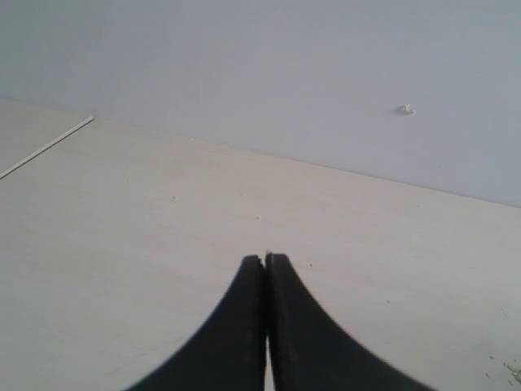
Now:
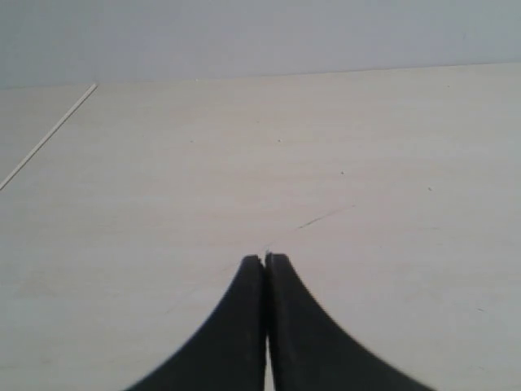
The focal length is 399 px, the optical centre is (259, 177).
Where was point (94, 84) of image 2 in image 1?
[91, 116]
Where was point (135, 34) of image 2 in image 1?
[146, 84]
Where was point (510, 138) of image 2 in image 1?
[465, 269]
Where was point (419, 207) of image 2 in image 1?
[375, 317]
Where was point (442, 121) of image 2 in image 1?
[407, 238]
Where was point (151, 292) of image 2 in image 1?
[99, 346]
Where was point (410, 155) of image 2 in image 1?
[375, 264]
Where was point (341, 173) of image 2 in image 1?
[309, 264]
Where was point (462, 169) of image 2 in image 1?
[419, 289]
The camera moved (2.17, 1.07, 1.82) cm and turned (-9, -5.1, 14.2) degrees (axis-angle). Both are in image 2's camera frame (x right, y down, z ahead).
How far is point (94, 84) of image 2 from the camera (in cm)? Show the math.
Same point in image 1: (91, 116)
Lens distortion: small
With the camera's turn undone = (91, 116) rotated by (9, 5.1, -14.2) degrees = (110, 93)
Shift in x = 110 - 94 = 16 px
Pixels from centre = 110 - 259 = -149 px
Depth = (focal length * move right - pixels from centre * move ahead) / shift = (399 * 2.17 - (-149) * 1.82) / 16 = (865.83 - (-271.18)) / 16 = 1137.01 / 16 = 71.1 cm
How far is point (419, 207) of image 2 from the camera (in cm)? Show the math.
Same point in image 1: (375, 317)
Lens distortion: small
With the camera's turn undone = (375, 317) rotated by (9, 5.1, -14.2) degrees = (433, 217)
Shift in x = 433 - 419 = 14 px
Pixels from centre = 433 - 259 = 174 px
Depth = (focal length * move right - pixels from centre * move ahead) / shift = (399 * 2.17 - 174 * 1.82) / 14 = (865.83 - 316.68) / 14 = 549.15 / 14 = 39.2 cm
